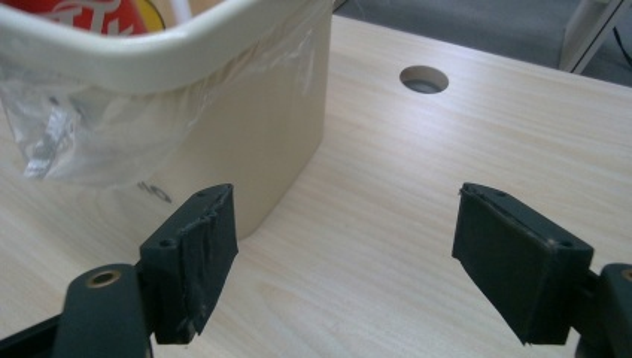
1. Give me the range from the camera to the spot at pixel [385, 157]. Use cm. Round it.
It's 27 centimetres away.
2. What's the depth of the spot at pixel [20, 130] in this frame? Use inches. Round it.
6 inches.
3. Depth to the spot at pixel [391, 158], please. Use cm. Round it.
About 27 centimetres from the camera.
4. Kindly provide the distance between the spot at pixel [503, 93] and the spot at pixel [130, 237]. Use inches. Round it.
They're about 14 inches apart.
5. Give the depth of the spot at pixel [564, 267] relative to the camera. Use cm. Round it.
It's 6 centimetres away.
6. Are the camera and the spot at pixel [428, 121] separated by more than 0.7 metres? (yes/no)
No.
